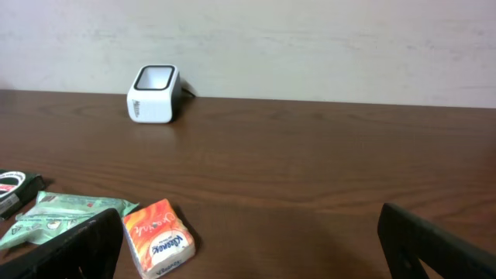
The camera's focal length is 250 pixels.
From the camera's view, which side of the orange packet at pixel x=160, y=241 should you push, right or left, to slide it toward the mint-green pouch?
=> right
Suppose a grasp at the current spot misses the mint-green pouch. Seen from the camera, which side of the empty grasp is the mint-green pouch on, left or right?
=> left
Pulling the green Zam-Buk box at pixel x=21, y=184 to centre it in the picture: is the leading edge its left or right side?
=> right
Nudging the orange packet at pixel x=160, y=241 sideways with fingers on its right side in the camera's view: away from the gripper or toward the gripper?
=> away from the gripper
